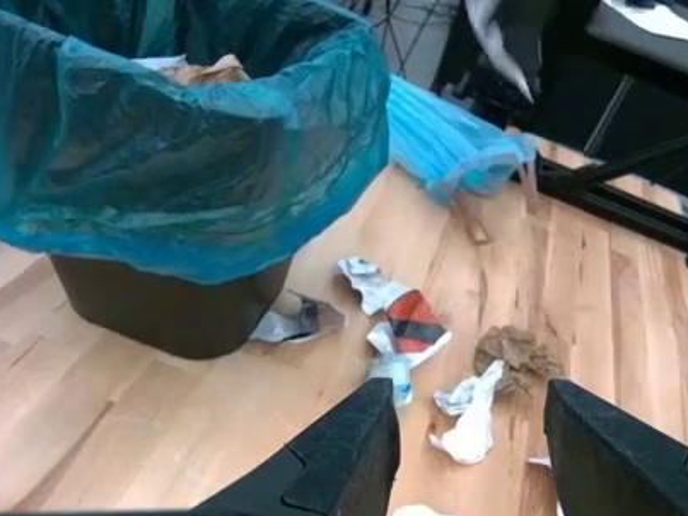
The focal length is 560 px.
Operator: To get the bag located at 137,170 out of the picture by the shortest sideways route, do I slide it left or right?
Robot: Left
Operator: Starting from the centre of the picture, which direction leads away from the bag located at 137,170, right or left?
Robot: Right
